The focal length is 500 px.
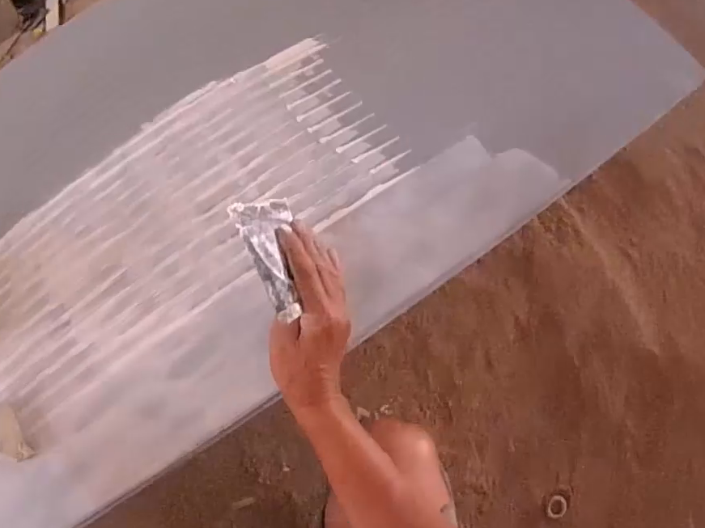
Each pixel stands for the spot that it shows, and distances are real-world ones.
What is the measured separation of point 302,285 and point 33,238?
0.378 m

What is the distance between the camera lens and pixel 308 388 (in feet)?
1.377

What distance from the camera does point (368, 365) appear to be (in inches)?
30.87

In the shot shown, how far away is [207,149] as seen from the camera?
22.70 inches

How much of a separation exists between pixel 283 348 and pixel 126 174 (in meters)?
0.322

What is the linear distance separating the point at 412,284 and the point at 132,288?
307 millimetres

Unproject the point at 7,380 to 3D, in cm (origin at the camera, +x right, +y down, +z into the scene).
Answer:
(-40.0, 12.6, 46.6)

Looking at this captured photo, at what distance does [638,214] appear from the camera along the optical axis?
94.2cm

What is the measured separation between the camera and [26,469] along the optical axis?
429 mm

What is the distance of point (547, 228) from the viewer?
0.895 meters

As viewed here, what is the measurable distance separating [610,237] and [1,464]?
107.5cm

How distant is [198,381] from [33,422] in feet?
0.673

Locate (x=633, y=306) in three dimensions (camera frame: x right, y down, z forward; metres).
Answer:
(0.551, 0.062, 0.857)

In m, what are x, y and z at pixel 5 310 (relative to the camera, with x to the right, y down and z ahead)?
(-0.429, 0.045, 0.508)

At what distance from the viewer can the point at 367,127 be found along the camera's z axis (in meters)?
0.592

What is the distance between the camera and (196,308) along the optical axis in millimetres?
508

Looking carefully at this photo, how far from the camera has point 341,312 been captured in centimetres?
44.2
